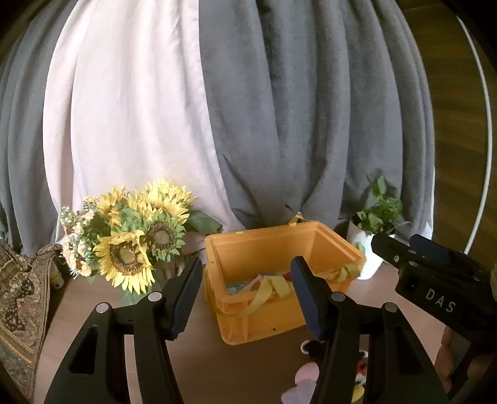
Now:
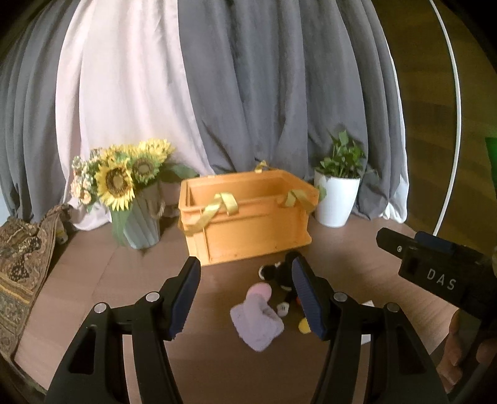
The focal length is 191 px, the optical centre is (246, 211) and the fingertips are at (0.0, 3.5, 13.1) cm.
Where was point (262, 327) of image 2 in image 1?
out of view
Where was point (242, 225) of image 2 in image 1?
[286, 302]
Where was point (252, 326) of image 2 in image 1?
out of view
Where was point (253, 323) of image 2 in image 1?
out of view
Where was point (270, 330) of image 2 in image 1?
out of view
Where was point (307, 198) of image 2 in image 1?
[357, 270]
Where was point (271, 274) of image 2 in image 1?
[315, 349]
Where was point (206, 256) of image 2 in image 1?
[244, 334]
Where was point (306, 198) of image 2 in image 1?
[357, 270]
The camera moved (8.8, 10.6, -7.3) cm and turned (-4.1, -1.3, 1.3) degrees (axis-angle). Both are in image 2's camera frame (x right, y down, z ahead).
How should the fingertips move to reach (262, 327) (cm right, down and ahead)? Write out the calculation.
Same point in image 1: out of view, so can't triangulate
Depth by eye ≈ 21.4 cm
Right of the camera ≈ 2.0 cm
Down from the camera ≈ 15.0 cm
Offset = (right, down, depth) - fingertips = (2.0, 15.0, 21.4) - (0.0, 3.5, 13.1) = (2.0, 11.5, 8.3) cm
Between the fingers? no
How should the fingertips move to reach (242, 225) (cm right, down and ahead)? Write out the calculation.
Same point in image 1: (286, 302)
Lens distortion: too large to triangulate
Depth by eye ≈ 37.4 cm
Right of the camera = (x - centre x) · depth / focal length = (242 - 246) · 37.4 / 191 = -0.8 cm
Down from the camera = (y - centre y) · depth / focal length = (225 - 211) · 37.4 / 191 = 2.7 cm
Offset = (right, down, depth) - fingertips = (-0.8, 2.7, 37.4) - (0.0, 3.5, 13.1) = (-0.8, -0.8, 24.3) cm
Between the fingers? no
